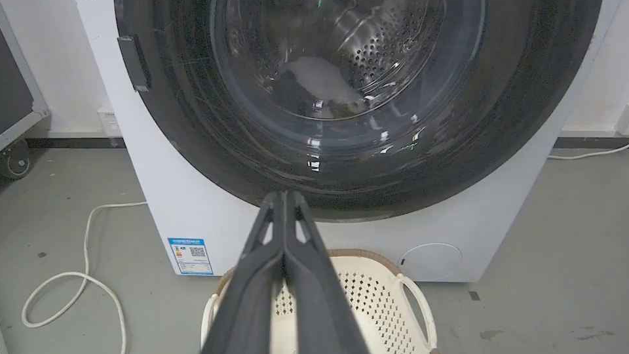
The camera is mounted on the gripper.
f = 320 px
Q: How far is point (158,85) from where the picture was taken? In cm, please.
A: 36.8
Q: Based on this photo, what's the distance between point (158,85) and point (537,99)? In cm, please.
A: 42.7
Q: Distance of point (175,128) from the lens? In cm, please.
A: 40.0
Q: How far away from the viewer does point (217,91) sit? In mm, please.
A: 399
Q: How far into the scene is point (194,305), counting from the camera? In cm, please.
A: 61.6
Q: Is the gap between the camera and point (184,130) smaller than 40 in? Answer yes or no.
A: Yes.
